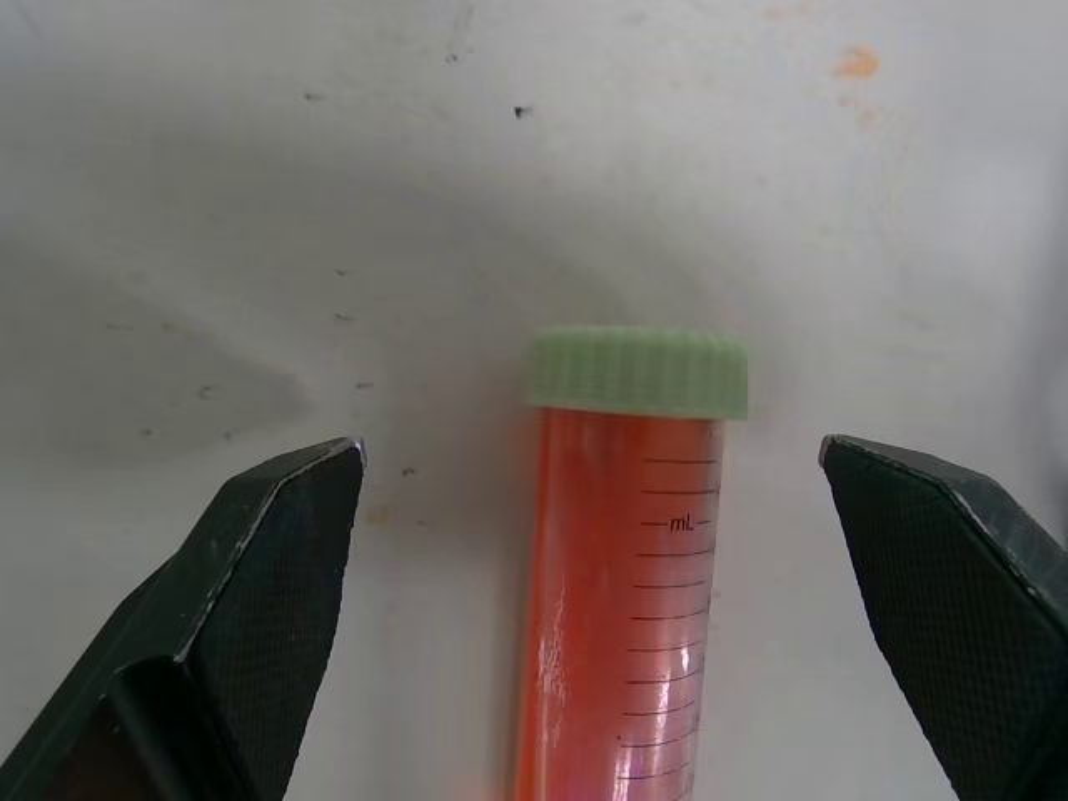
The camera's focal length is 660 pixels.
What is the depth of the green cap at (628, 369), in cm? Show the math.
Physical span ≈ 3.6 cm
Edge pixels: (533, 362), (746, 378)
Span in the image = √((746 − 533)² + (378 − 362)²) = 214 px
Distance = focal length × physical span ÷ span in the image = 660 × 3.6 ÷ 214 = 11.1 cm
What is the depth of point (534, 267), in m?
0.117
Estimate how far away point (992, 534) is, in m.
0.066
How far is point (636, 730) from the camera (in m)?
0.106
